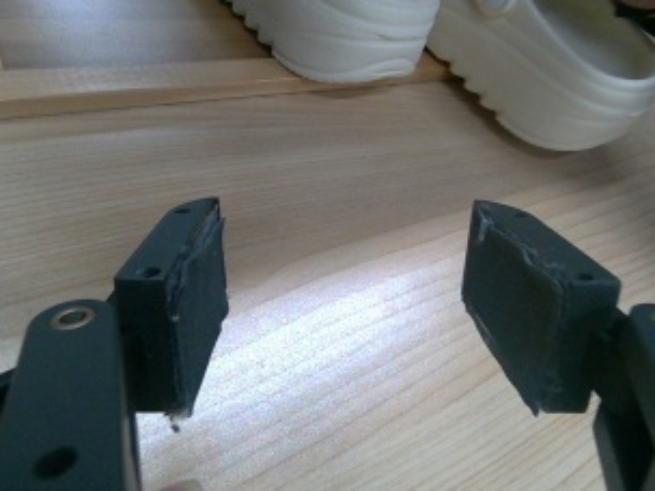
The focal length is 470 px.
1. Report the depth value at pixel 550,147. Use millimetres.
277 mm.
2. Range to pixel 414,171? Use millimetres.
249 mm.
3. Which one is closer to the lens, pixel 440,438 or pixel 561,9, in this image?
Pixel 440,438.
4. By how much does the camera's distance to pixel 311,136 exceed its distance to pixel 39,166? Use millimetres.
59 mm.
5. Are the camera and pixel 154,442 less than 300 mm apart? Return a boolean.
True
6. How far is pixel 561,9 away from pixel 154,442? Use millimetres.
322 mm.
